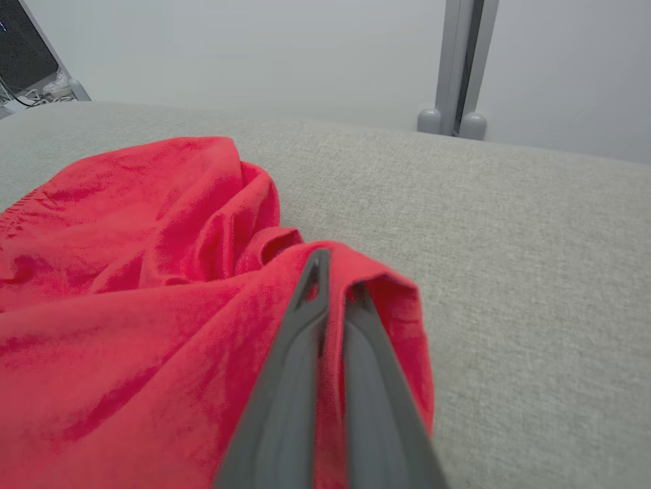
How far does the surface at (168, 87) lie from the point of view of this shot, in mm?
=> About 777 millimetres.
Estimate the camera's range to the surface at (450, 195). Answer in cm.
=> 22.6 centimetres.
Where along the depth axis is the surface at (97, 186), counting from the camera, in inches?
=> About 9.0 inches.
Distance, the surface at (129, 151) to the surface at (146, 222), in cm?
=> roughly 6.7 centimetres
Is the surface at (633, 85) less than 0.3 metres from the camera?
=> no
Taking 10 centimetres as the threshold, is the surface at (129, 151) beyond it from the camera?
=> yes
